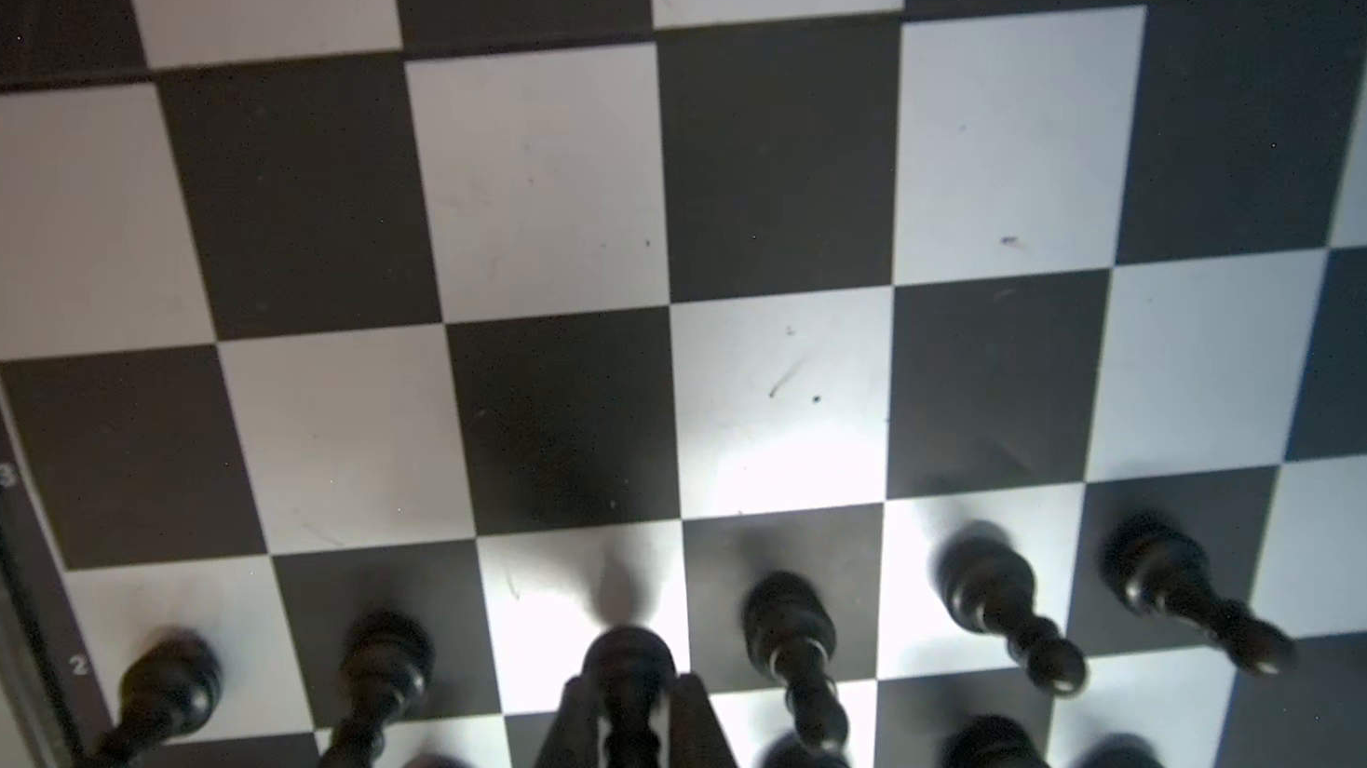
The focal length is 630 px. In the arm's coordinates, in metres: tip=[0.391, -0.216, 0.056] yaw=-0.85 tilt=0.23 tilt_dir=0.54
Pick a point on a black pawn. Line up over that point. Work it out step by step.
Black pawn: pixel (170, 685)
Spot straight below the gripper: (631, 716)
Offset right in the image ≈ -0.078 m
Offset up in the image ≈ -0.006 m (as if seen from straight overhead; perspective puts the point's pixel above the landing spot)
Image right, in the arm's axes = (cos(yaw), sin(yaw)) = (cos(-0.85), sin(-0.85)) = (0.660, -0.751)
Image up, in the arm's axes = (-sin(yaw), cos(yaw)) = (0.751, 0.660)
Move = offset right · image right + offset up · image up = -0.078 · (0.660, -0.751) + (-0.006) · (0.751, 0.660) = (-0.056, 0.055) m
Goal = tip + move = (0.391, -0.216) + (-0.056, 0.055) = (0.335, -0.161) m
Length of the move = √((-0.056)² + 0.055²) = 0.078 m
Lined up already (within 0.02 m)? 0.078 ≥ 0.02, so no
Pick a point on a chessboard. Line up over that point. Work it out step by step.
Chessboard: pixel (531, 223)
Spot straight below the gripper: (631, 716)
Offset right in the image ≈ -0.014 m
Offset up in the image ≈ 0.066 m
Image right, in the arm's axes = (cos(yaw), sin(yaw)) = (cos(-0.85), sin(-0.85)) = (0.660, -0.751)
Image up, in the arm's axes = (-sin(yaw), cos(yaw)) = (0.751, 0.660)
Move = offset right · image right + offset up · image up = -0.014 · (0.660, -0.751) + 0.066 · (0.751, 0.660) = (0.040, 0.054) m
Goal = tip + move = (0.391, -0.216) + (0.040, 0.054) = (0.431, -0.162) m
Length of the move = √(0.040² + 0.054²) = 0.067 m
Lined up already (within 0.02 m)? 0.067 ≥ 0.02, so no
